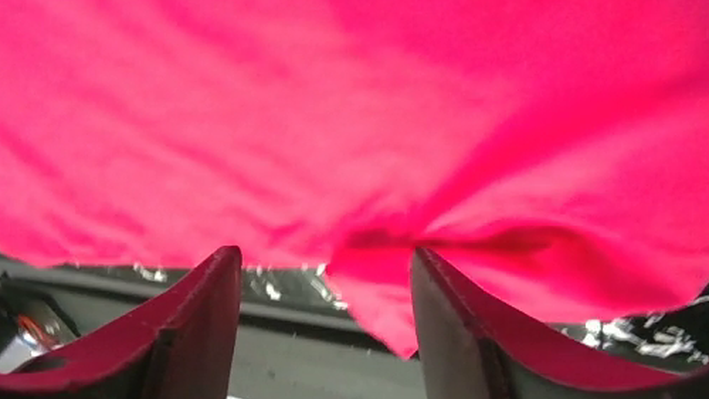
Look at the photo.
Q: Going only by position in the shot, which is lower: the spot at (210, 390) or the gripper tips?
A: The spot at (210, 390)
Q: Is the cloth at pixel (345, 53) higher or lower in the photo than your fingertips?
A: Higher
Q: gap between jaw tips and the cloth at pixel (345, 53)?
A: Around 3.9 inches
